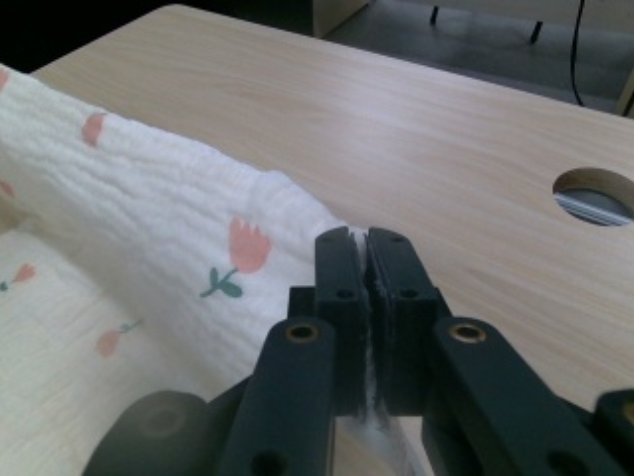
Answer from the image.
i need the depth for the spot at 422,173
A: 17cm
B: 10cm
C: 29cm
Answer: C
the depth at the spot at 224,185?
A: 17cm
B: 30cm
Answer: A
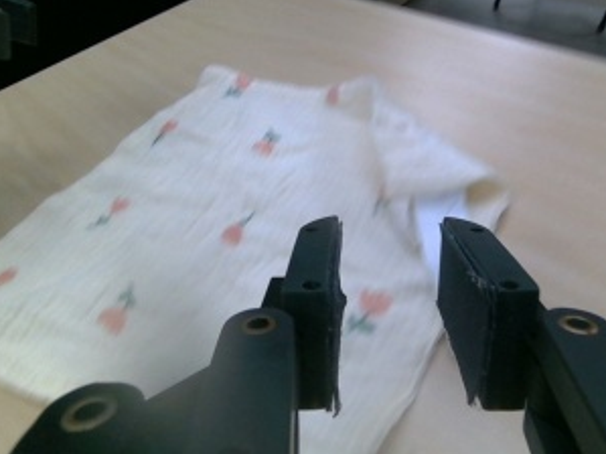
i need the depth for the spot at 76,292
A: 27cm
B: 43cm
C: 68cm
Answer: A
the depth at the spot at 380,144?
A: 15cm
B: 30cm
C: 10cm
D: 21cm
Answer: B
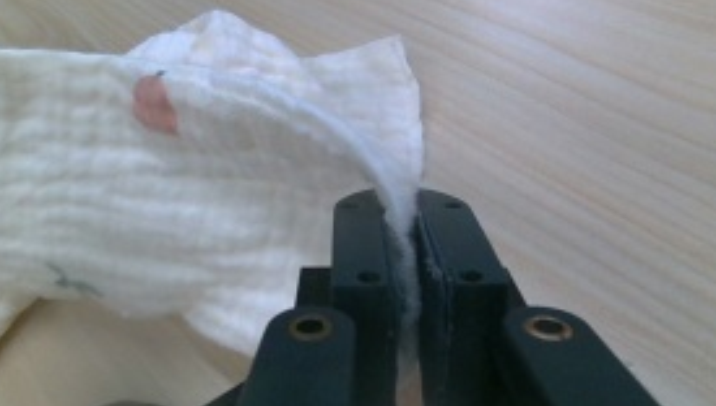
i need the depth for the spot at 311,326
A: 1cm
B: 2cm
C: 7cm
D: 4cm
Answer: C
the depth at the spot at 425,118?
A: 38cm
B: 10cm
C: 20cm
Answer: C
